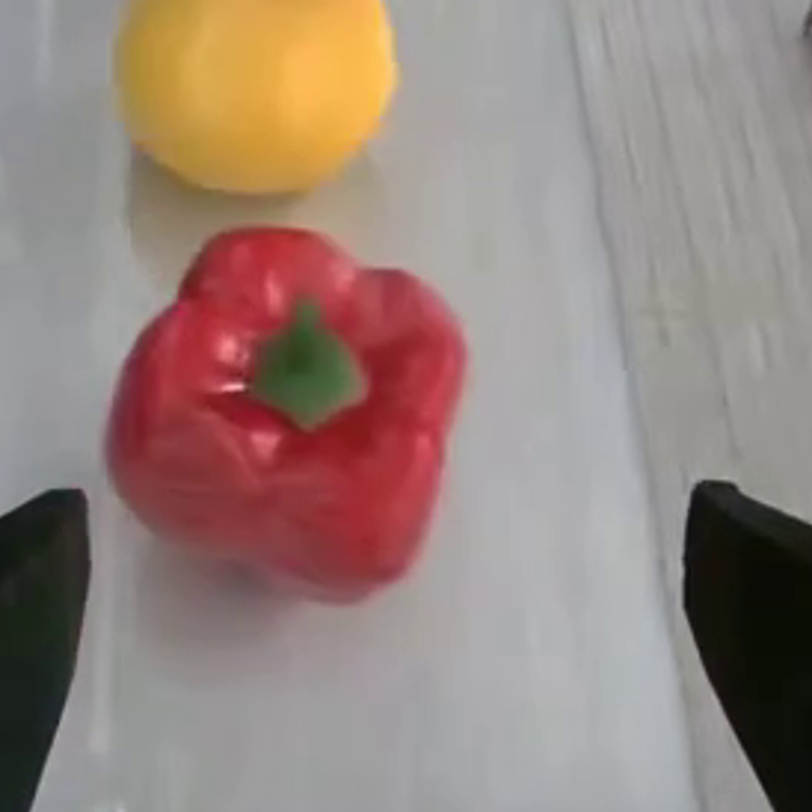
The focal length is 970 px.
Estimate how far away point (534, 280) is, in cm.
28.2
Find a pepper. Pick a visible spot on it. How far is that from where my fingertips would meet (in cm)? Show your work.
Where the fingertips would meet: at (407, 538), depth ≈ 10.9 cm
Pepper: at (283, 410), depth ≈ 17.3 cm
Forward = object depth − fingertip depth = 17.3 − 10.9 = 6.4 cm
Right of the fingertips ≈ -1.6 cm
Down from the fingertips ≈ -1.2 cm
Straight-line distance = √(forward² + right² + down²) = √(6.4² + (-1.6)² + (-1.2)²) = 6.7 cm
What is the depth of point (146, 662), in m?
0.22
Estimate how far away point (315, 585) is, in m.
0.19
